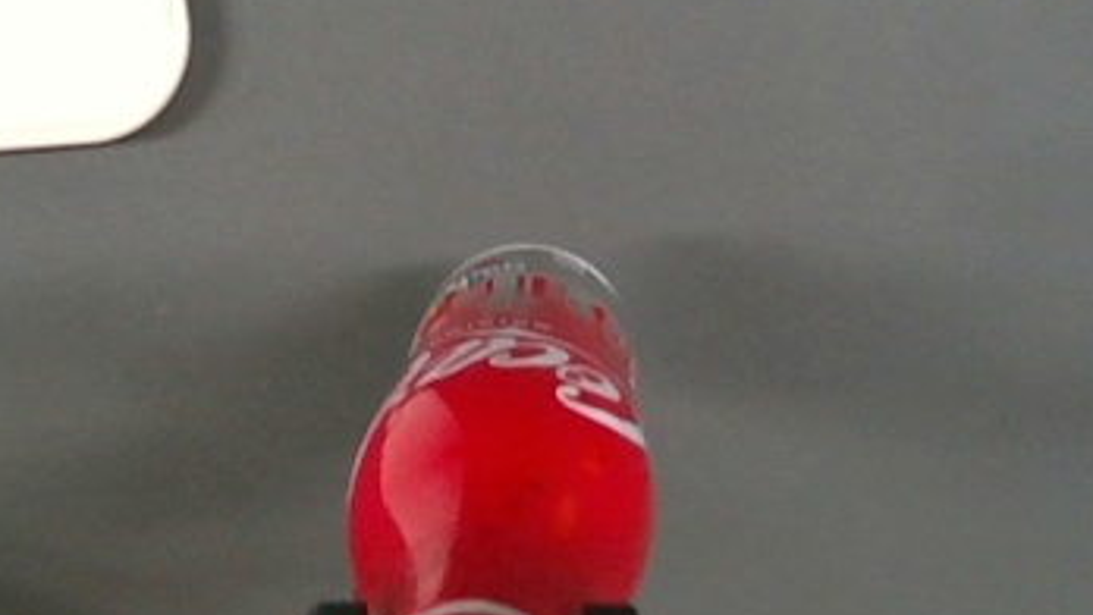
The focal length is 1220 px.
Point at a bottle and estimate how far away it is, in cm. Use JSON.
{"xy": [500, 478], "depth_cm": 18.0}
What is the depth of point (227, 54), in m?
0.37
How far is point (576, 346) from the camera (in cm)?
22.5
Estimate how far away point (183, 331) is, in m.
0.39
